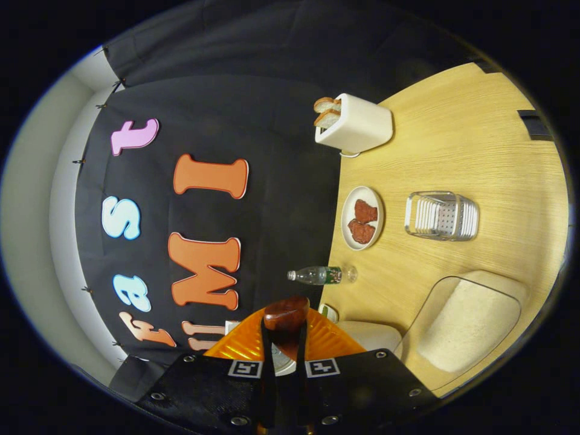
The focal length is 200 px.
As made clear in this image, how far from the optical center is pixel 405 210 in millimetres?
423

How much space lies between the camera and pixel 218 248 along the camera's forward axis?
2.323 feet

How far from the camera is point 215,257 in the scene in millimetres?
707

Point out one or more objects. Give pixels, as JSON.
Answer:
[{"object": "chopstick holder", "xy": [441, 215]}, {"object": "rice tray", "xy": [467, 327]}]

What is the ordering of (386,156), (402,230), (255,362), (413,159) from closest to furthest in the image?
1. (255,362)
2. (413,159)
3. (402,230)
4. (386,156)

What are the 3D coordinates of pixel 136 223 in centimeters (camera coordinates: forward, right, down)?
(61.8, -63.0, 2.6)

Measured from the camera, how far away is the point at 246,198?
0.723m

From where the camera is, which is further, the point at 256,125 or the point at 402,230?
the point at 256,125

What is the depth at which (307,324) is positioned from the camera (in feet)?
0.325

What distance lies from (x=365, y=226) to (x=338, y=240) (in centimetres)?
21.9

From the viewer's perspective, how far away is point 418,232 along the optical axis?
361 mm

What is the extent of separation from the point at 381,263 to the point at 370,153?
0.390 meters

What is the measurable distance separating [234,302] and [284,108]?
0.976m

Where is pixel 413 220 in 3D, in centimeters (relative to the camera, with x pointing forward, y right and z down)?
(39.2, 29.2, 0.7)

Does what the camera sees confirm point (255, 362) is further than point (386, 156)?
No

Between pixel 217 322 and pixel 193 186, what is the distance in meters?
0.693

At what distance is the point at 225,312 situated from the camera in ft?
2.422

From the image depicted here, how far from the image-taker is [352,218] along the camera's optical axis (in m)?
0.658
